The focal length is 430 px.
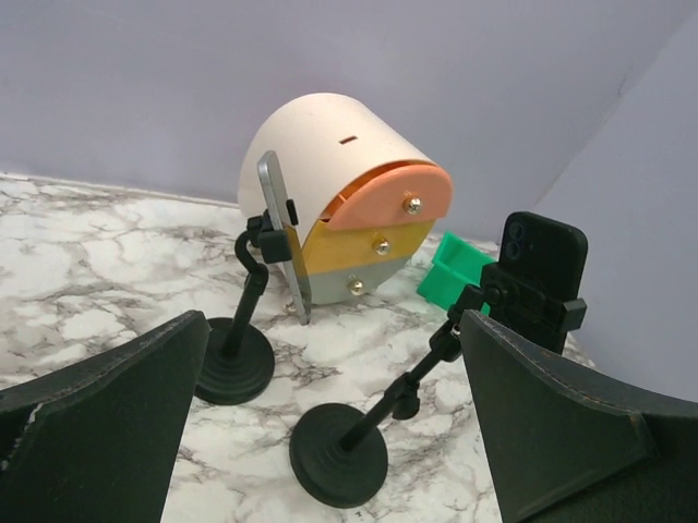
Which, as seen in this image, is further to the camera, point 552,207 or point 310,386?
point 552,207

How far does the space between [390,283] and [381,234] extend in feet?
0.692

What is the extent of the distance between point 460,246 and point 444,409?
32.1 cm

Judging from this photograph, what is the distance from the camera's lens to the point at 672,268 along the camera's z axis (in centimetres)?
74.6

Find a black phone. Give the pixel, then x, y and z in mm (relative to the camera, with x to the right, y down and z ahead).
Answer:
[542, 274], at (149, 6, 334)

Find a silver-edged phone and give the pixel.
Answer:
(278, 223)

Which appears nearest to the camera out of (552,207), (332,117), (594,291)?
(332,117)

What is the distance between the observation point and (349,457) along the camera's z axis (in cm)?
44.9

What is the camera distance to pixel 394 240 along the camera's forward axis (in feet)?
1.894

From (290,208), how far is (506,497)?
32.3 cm

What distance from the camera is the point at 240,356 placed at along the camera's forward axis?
487 mm

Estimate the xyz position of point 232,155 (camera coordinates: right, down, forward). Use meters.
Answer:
(-0.189, -0.176, 0.672)

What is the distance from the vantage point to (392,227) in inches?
21.48

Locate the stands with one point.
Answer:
(333, 430)

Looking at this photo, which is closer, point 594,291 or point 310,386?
point 310,386

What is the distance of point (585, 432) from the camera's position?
0.071 metres

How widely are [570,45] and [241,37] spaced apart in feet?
1.797

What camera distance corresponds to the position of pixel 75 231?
54.6cm

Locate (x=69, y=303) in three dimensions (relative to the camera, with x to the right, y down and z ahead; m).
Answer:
(-0.313, 0.040, 0.468)

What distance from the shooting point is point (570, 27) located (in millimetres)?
696
